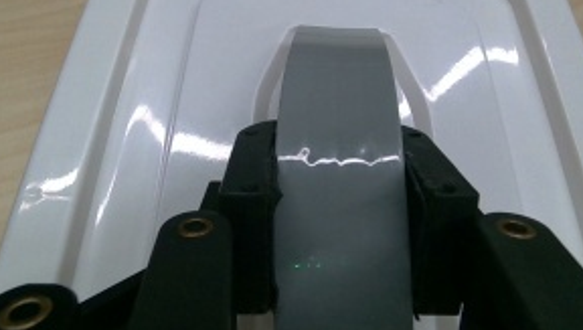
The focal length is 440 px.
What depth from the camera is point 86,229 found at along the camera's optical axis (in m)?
0.12

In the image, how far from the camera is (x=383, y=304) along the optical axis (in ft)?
0.26

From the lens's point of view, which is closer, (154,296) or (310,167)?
(154,296)

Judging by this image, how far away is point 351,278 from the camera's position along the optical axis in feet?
0.27

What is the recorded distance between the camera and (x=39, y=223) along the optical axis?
0.356 feet

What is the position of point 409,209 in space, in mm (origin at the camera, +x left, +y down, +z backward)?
(-22, 8, -84)

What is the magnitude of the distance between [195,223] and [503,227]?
0.05 meters

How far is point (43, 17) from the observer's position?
0.20m

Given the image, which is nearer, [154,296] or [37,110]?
[154,296]

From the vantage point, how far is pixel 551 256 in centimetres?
6.5

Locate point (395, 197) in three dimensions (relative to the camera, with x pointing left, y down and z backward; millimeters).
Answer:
(-20, 6, -86)

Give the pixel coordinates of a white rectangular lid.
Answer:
[116, 98]

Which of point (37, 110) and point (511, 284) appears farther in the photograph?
point (37, 110)

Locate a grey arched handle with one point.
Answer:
[339, 116]

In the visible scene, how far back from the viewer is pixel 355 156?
88 mm

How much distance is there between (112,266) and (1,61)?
13.2 centimetres

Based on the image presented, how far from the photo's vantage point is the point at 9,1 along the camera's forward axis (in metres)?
0.21

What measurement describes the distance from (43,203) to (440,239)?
0.315ft

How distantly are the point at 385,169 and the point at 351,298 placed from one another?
0.083 feet
